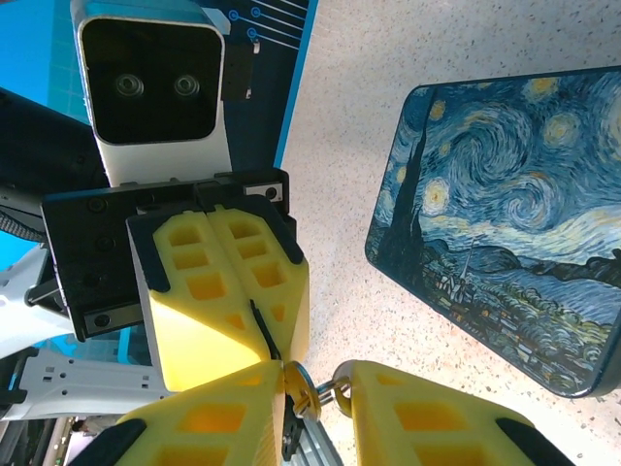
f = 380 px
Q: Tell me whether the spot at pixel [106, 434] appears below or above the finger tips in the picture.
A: The spot at pixel [106, 434] appears below the finger tips in the picture.
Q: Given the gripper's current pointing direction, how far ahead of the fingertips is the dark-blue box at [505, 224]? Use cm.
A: That'd be 9.7 cm.
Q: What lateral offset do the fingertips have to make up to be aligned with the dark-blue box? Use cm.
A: About 9.1 cm to the right, I think.
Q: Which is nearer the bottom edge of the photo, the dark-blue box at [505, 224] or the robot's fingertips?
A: The robot's fingertips are closer to the bottom edge than the dark-blue box at [505, 224].
